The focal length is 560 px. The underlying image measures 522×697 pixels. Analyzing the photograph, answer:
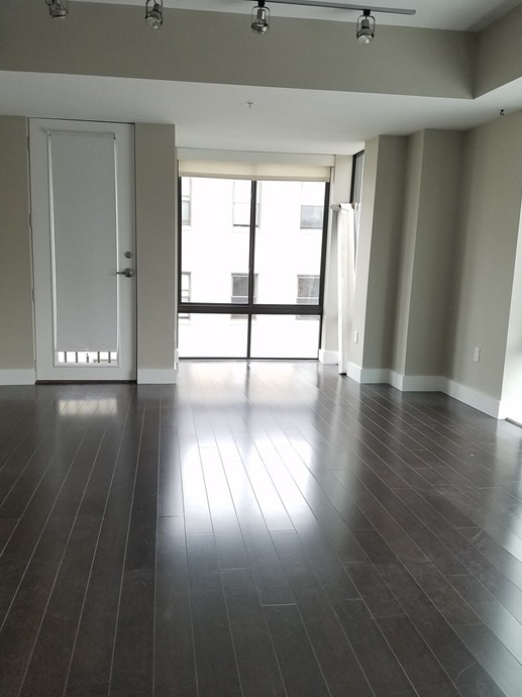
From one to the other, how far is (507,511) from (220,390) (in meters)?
2.90

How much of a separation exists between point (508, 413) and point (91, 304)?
12.4 ft

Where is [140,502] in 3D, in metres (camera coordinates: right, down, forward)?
(-0.61, 0.78, 2.80)

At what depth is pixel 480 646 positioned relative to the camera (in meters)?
1.85

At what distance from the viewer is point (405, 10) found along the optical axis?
11.9 feet

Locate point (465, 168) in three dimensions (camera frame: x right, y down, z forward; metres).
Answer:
(1.84, -1.62, 5.06)

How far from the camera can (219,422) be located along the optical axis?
4.17 m

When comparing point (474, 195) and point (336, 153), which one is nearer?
point (474, 195)

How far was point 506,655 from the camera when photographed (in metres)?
1.81

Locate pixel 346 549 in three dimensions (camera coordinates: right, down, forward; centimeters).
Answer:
(37, 88, 244)

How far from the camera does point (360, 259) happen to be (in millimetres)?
5786

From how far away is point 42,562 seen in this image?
2227mm

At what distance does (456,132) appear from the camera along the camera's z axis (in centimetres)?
506

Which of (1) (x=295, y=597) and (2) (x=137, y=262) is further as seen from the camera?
(2) (x=137, y=262)

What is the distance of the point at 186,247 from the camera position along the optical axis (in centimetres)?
669

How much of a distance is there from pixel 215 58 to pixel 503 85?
1899 millimetres

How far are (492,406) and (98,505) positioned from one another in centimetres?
330

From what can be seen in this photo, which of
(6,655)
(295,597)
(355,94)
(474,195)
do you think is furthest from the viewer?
(474,195)

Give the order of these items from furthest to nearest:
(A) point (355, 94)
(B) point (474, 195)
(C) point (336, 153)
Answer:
(C) point (336, 153) → (B) point (474, 195) → (A) point (355, 94)

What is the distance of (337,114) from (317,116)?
173mm

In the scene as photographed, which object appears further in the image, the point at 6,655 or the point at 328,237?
the point at 328,237

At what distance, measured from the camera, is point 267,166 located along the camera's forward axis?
255 inches

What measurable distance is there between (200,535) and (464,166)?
13.7 ft
